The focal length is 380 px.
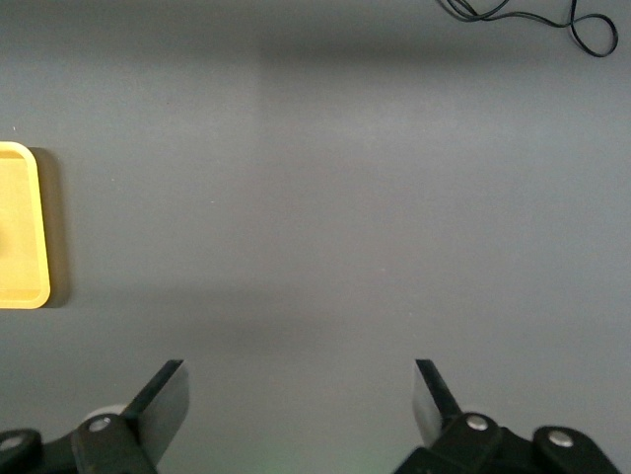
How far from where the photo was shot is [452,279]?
607 mm

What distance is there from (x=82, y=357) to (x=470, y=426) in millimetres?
729

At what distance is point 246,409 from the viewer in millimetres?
658

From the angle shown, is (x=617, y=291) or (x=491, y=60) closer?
(x=491, y=60)

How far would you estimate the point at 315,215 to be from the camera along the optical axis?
0.598 metres

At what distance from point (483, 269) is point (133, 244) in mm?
563

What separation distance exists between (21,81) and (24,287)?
331 mm

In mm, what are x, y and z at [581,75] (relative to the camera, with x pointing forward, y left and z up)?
(550, -383, 237)

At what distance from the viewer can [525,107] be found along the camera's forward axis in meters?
0.560

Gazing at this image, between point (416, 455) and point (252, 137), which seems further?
point (252, 137)

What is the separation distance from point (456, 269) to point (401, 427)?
0.952 feet

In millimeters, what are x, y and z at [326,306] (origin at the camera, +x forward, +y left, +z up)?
(622, -14, -111)

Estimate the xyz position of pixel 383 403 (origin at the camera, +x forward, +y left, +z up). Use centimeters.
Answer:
(64.7, -11.1, -28.0)

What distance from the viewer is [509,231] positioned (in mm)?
591

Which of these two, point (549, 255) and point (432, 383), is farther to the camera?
point (549, 255)

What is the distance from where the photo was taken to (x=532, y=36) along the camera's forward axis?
54.4cm

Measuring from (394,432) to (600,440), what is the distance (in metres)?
0.347

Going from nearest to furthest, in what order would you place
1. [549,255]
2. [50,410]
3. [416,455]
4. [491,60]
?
[416,455]
[491,60]
[549,255]
[50,410]

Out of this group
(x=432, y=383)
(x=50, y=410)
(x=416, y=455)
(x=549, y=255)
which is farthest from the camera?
(x=50, y=410)

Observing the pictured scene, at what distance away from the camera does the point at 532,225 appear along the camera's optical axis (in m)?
0.588

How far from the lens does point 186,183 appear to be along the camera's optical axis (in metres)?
0.598

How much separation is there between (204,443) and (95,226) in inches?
16.54

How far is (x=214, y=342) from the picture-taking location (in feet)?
2.100
